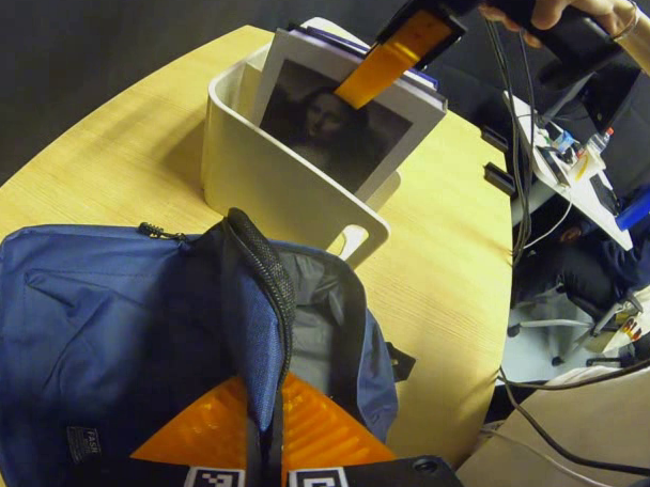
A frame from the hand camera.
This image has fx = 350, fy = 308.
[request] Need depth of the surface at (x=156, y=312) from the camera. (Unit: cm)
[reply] 27.6 cm from the camera.
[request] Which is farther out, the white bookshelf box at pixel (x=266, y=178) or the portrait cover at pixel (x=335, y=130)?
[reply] The white bookshelf box is the farther one.
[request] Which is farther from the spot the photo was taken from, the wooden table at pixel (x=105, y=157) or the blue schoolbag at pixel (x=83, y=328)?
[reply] That would be the wooden table.
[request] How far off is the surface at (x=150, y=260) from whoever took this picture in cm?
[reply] The camera is 28.5 cm from the surface at (x=150, y=260).
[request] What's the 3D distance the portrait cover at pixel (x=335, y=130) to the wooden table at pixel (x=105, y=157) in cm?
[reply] approx 34.2 cm
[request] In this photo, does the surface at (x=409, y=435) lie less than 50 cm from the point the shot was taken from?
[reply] Yes
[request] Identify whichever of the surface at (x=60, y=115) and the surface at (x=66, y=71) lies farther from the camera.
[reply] It's the surface at (x=60, y=115).
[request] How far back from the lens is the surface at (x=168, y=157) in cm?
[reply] I'd estimate 43.9 cm.
